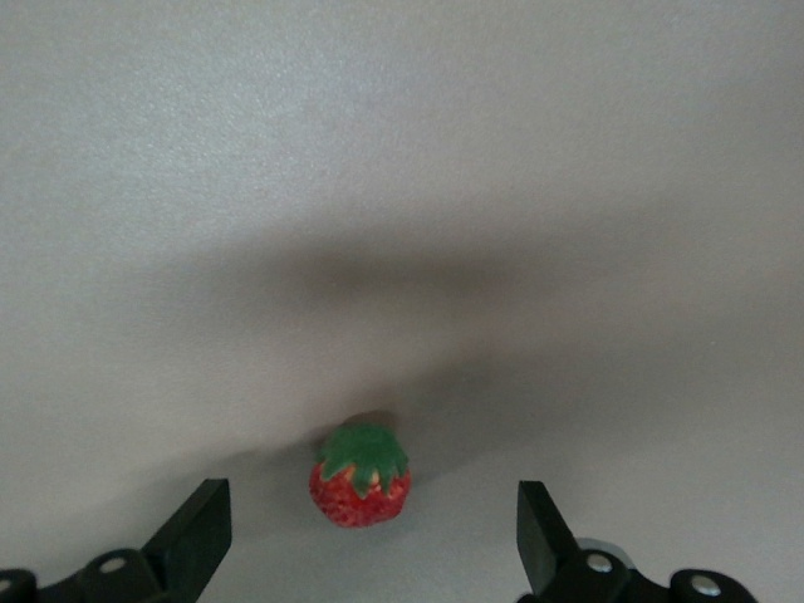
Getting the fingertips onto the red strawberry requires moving 0 cm to the left, 1 cm up and 2 cm back.
